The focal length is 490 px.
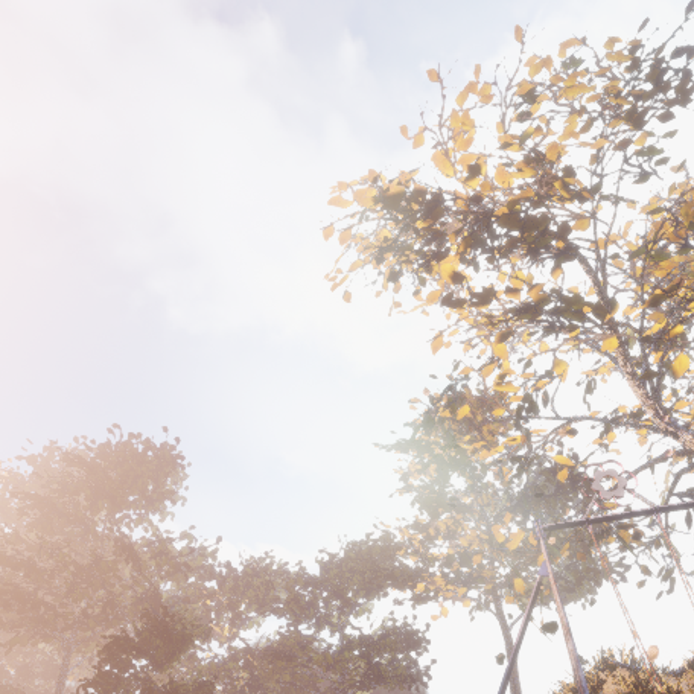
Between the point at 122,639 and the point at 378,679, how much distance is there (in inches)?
888

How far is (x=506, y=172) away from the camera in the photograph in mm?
22424

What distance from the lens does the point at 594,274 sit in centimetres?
2317

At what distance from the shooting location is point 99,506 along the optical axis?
40.8m

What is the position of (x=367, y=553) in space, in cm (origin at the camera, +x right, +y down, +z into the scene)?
(217, 2033, 4621)

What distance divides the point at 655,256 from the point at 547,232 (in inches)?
240

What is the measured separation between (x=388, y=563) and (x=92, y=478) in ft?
92.0

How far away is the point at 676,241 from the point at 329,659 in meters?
38.2

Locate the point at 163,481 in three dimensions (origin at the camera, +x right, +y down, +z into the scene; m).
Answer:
(-16.56, 12.45, 44.79)

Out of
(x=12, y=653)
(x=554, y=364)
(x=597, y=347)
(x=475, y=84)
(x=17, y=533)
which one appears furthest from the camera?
(x=12, y=653)

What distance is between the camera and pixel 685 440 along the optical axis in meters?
21.0

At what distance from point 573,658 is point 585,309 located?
1876 cm

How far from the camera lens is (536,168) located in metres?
21.9

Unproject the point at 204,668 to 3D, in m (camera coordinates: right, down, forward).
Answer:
(-12.64, 28.96, 42.29)

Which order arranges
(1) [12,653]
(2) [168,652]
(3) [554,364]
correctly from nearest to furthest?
(3) [554,364] < (2) [168,652] < (1) [12,653]

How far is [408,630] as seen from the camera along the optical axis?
40690mm

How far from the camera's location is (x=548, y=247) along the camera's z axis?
20.4m

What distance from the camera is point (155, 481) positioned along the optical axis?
45.6m

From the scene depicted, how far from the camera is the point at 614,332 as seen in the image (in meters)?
24.1

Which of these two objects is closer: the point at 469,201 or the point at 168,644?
the point at 469,201

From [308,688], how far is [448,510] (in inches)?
941

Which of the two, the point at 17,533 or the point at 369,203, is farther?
the point at 17,533
